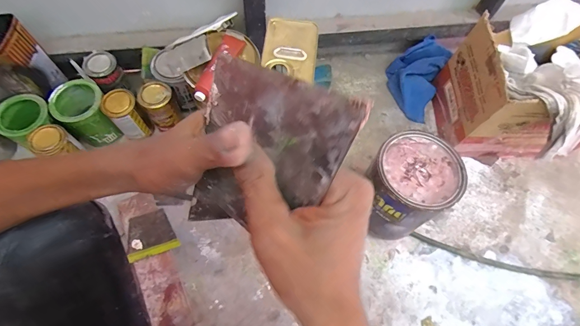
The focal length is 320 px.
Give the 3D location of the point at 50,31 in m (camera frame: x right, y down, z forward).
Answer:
(-0.522, -0.288, 0.691)

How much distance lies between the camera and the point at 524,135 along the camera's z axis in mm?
704

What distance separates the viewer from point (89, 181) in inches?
9.61

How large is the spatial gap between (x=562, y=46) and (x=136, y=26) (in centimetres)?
98.8

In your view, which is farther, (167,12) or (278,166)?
(167,12)

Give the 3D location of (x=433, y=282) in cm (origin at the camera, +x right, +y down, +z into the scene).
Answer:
(31.5, 26.1, 69.4)

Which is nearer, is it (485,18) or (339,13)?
(485,18)

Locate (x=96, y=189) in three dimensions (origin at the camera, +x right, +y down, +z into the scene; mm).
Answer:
(-153, 21, 249)

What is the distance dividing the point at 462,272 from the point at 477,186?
215 mm

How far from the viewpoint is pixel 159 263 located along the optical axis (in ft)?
2.179

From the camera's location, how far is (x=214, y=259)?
69.1 cm

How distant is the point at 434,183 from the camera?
569 mm

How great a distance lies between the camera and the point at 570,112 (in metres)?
0.559

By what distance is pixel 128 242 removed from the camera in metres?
0.667

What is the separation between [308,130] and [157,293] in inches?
24.01

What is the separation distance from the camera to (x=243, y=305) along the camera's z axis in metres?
0.670

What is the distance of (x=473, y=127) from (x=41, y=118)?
90.5 cm

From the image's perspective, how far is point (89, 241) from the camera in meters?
0.323

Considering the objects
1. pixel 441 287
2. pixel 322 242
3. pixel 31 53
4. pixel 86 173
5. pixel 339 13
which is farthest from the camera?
pixel 339 13

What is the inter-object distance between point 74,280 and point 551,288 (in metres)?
0.879

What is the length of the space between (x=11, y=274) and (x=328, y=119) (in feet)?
1.049

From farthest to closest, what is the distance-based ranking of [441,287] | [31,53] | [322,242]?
[441,287], [31,53], [322,242]

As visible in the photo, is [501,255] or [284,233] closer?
[284,233]
